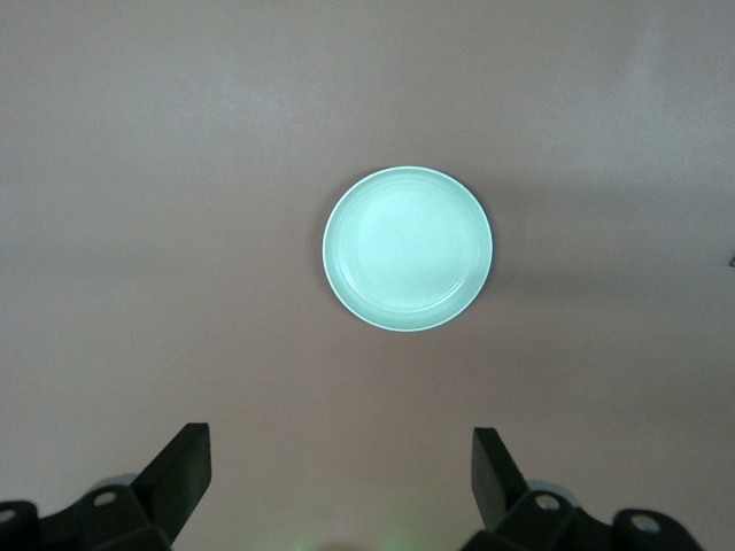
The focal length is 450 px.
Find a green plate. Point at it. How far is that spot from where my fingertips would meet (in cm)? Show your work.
Where the fingertips would meet: at (343, 448), depth ≈ 16.4 cm
Green plate: at (407, 251), depth ≈ 55.0 cm
Forward = object depth - fingertip depth = 55.0 - 16.4 = 38.6 cm
Right of the fingertips ≈ 5.5 cm
Down from the fingertips ≈ -9.7 cm
Total distance = √(forward² + right² + down²) = √(38.6² + 5.5² + (-9.7)²) = 40.2 cm
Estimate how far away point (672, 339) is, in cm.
57.5
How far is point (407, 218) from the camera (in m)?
0.539
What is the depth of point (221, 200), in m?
0.544
